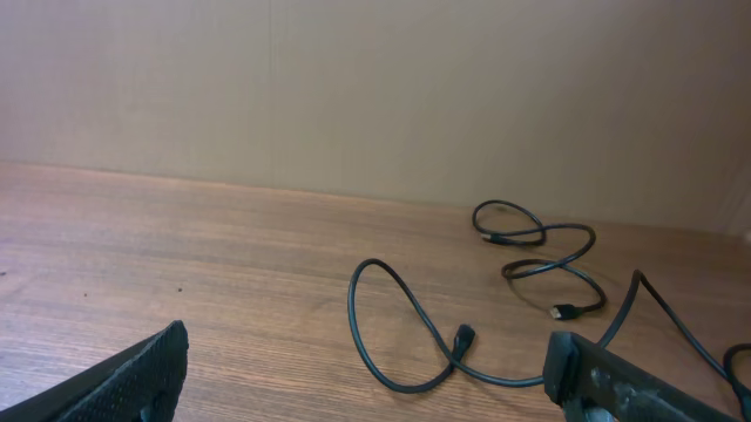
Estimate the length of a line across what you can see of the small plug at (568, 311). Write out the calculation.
Real size ≈ 3.3 cm
Opposite edges: (549, 311), (581, 311)
Apparent size = 581 - 549 = 32 px
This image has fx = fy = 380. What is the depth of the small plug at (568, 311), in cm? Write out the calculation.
Depth = focal length × real size / apparent size = 380 × 3.3 / 32 = 39.2 cm
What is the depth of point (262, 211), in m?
0.568
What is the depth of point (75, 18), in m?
0.566
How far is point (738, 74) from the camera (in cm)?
51.0
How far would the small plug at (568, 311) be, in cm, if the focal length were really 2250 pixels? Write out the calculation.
Depth = focal length × real size / apparent size = 2250 × 3.3 / 32 = 232.0 cm
